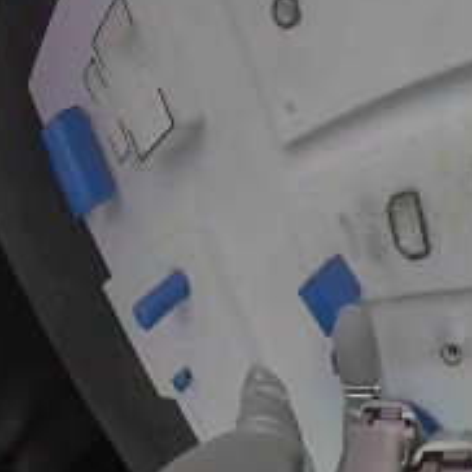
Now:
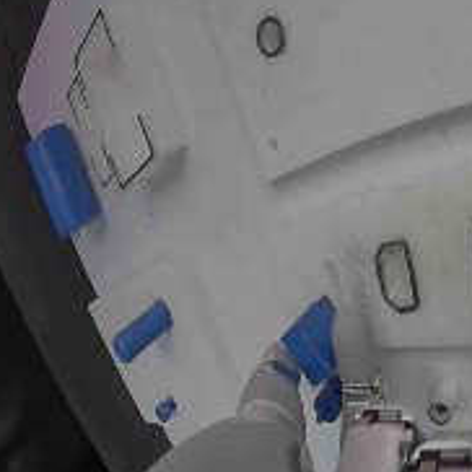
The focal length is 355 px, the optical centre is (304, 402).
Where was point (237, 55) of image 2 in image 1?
[253, 28]
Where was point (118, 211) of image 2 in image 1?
[134, 186]
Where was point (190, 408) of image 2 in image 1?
[206, 378]
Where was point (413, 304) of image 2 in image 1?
[424, 250]
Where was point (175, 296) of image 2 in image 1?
[192, 264]
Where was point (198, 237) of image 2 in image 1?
[215, 204]
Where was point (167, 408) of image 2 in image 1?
[184, 378]
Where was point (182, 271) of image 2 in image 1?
[200, 238]
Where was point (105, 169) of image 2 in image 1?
[122, 146]
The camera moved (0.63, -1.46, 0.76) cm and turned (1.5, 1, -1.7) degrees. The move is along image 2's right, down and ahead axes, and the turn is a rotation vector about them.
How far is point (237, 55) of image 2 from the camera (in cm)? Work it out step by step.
Same point in image 1: (253, 28)
Lens distortion: too large to triangulate
Estimated depth ≈ 10.7 cm
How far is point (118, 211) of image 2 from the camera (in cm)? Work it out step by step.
Same point in image 1: (134, 186)
Lens distortion: too large to triangulate
Estimated depth ≈ 20.2 cm
